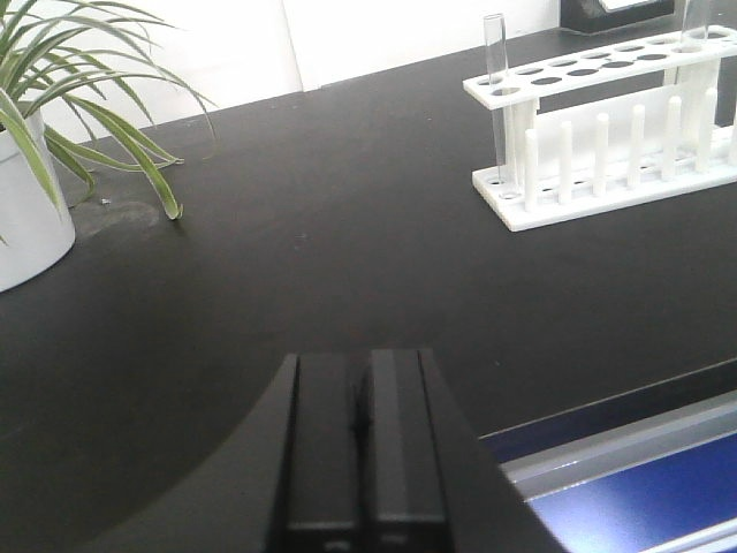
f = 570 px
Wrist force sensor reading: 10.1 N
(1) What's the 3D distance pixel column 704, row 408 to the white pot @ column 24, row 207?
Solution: I get 528 mm.
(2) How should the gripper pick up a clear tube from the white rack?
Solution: Grip it gently near the top and lift it straight up, since it may be fragile glass.
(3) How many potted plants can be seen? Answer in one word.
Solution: One
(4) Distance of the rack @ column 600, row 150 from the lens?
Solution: The depth is 438 mm.
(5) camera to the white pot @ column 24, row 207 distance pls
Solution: About 500 mm from the camera.
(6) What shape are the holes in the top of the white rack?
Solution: The holes are round.
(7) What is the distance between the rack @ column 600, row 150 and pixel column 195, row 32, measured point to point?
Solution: Around 644 mm.
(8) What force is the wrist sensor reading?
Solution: The wrist force sensor reads 10.1 N.
